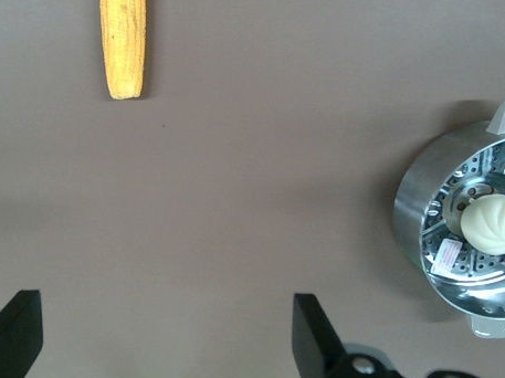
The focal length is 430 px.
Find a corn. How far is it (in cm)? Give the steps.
Pixel: (122, 28)
Edges: (101, 28), (146, 28)
Size in the image = 146 - 101 = 45 px
Actual size: about 5.1 cm
Distance from the camera = focal length * actual size / size in the image = 430 * 5.1 / 45 = 48.7 cm
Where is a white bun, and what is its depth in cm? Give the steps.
Pixel: (495, 222)
Edges: (495, 193), (495, 254)
Size in the image = 254 - 193 = 61 px
Actual size: about 7.7 cm
Distance from the camera = focal length * actual size / size in the image = 430 * 7.7 / 61 = 54.3 cm
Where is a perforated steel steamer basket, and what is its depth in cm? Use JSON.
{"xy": [418, 213], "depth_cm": 50.5}
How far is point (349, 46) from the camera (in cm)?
52.2
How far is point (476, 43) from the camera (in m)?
0.519
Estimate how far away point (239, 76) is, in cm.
53.2
